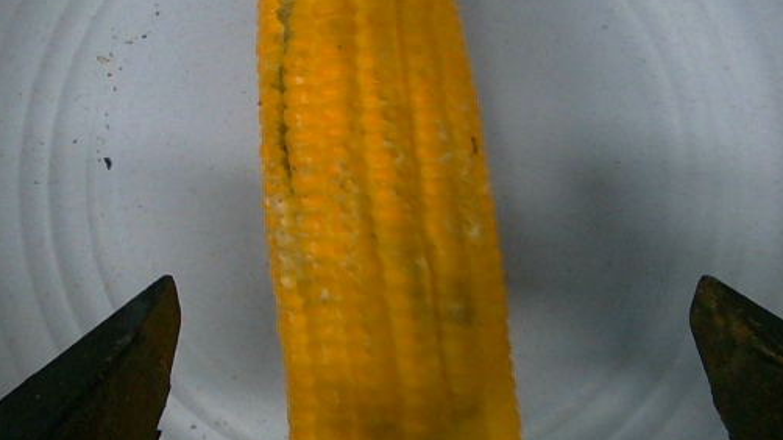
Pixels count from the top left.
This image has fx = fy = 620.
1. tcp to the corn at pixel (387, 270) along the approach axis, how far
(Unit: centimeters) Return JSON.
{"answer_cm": 1.2}
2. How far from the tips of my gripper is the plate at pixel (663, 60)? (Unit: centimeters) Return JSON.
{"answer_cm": 10.5}
